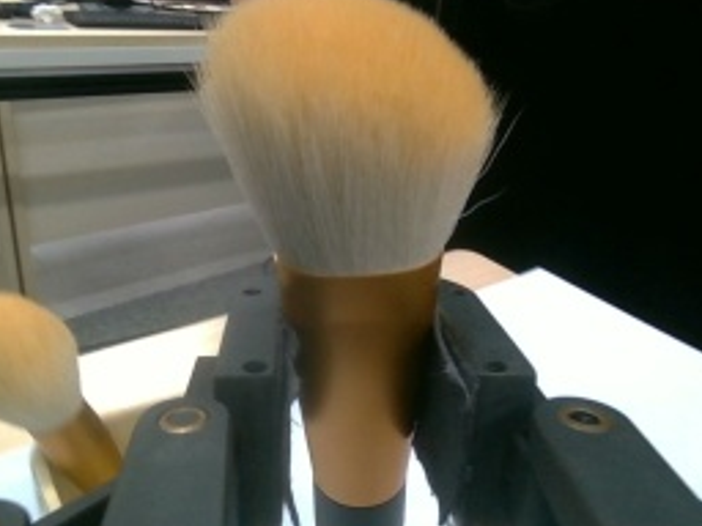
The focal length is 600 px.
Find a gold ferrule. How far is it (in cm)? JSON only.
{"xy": [360, 319], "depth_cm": 8.4}
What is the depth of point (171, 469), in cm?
6.2
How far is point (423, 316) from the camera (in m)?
0.087
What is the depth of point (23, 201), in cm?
140.7
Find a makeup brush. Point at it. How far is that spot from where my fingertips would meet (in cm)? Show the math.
Where the fingertips would meet: pixel (345, 327), depth ~ 11.4 cm
Makeup brush: pixel (9, 349), depth ~ 19.9 cm
Forward = object depth - fingertip depth = 19.9 - 11.4 = 8.5 cm
Right of the fingertips ~ -10.5 cm
Down from the fingertips ~ 1.3 cm
Total distance = sqrt(forward**2 + right**2 + down**2) = sqrt(8.5**2 + (-10.5)**2 + 1.3**2) = 13.6 cm
